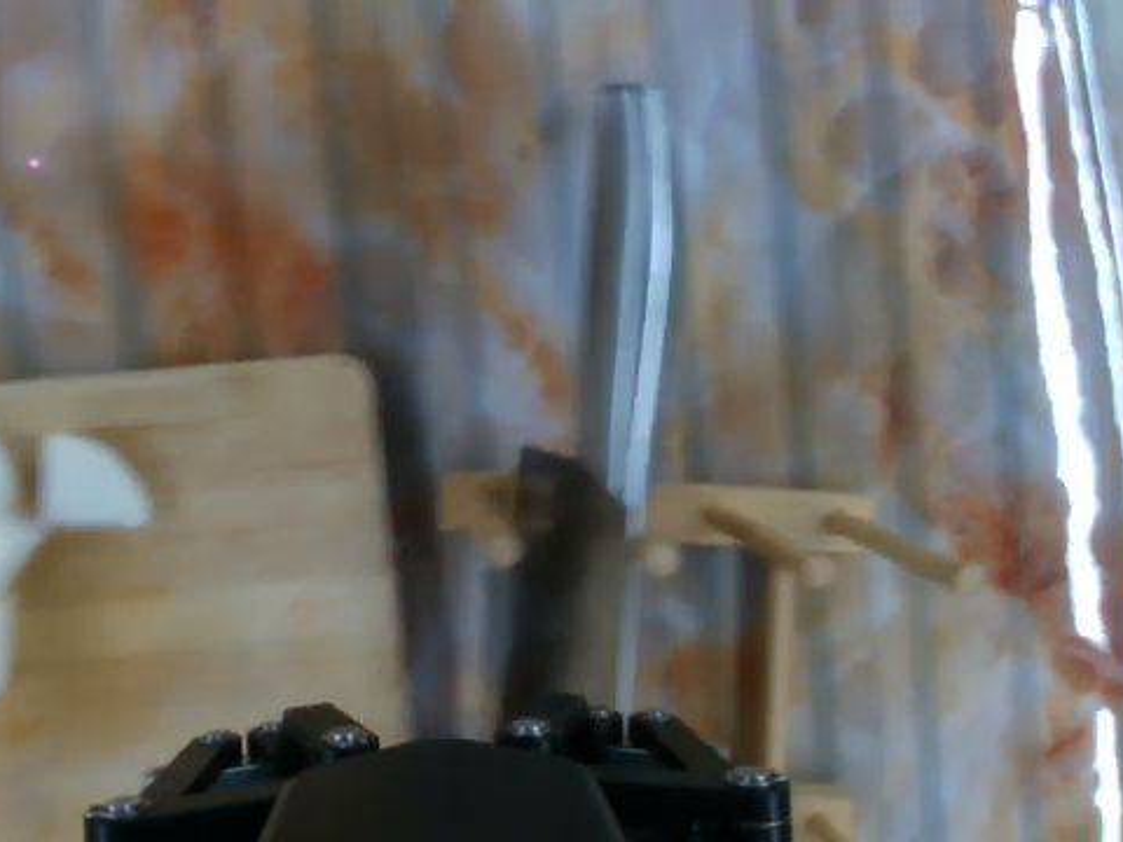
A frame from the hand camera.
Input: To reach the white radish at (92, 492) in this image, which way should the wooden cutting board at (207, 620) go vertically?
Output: up
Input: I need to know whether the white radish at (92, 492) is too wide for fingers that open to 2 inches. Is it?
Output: No.
